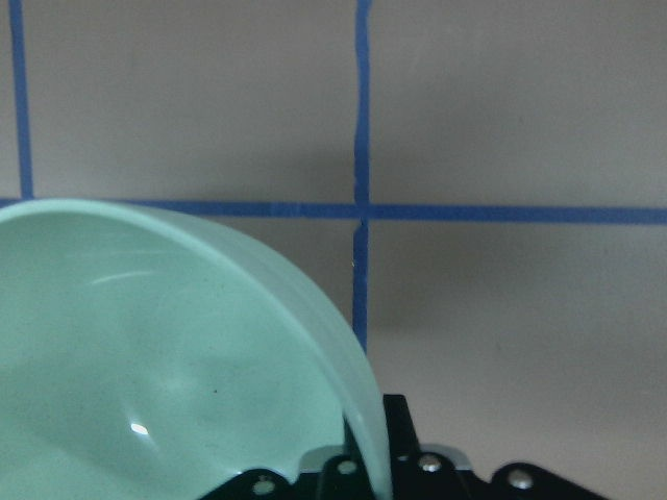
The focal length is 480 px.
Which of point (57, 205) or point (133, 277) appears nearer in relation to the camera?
point (57, 205)

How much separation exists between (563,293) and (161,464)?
245mm

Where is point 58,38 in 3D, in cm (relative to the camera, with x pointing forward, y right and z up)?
(32.9, -19.0, 14.6)

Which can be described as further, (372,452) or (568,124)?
(568,124)

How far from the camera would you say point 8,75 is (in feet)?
1.10

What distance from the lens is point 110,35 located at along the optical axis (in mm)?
323

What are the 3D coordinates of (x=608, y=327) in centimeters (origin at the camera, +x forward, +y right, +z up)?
(29.9, 16.8, -4.7)

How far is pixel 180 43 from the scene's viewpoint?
31.7 centimetres

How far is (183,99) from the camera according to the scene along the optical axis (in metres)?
0.32

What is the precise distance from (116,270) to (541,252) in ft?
0.80

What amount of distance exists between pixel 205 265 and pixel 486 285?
0.663 feet

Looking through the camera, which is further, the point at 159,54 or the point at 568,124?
the point at 159,54

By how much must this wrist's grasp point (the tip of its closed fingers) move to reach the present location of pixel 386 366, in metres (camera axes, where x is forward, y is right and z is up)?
(0.159, 0.021, -0.018)

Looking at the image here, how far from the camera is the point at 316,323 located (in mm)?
131

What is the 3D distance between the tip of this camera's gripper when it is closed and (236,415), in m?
0.05

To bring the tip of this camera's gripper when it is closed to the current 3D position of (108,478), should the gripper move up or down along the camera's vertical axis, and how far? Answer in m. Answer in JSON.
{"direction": "down", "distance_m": 0.025}

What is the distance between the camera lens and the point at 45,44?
331 mm

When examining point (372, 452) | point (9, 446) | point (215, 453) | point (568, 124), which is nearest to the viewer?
point (372, 452)

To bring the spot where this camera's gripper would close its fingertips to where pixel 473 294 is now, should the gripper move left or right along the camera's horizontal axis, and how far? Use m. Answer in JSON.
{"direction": "right", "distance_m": 0.075}

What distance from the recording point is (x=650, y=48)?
0.28m

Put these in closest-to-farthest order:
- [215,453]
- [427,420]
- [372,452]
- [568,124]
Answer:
[372,452] < [215,453] < [568,124] < [427,420]

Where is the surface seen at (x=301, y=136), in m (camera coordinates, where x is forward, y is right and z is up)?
(0.313, -0.022, 0.074)

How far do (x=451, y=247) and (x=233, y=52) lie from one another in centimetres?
18.8

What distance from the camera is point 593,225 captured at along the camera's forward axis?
29.4 cm

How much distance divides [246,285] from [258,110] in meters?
0.19

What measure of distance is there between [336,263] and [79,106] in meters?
0.21

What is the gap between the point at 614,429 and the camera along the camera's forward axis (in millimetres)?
305
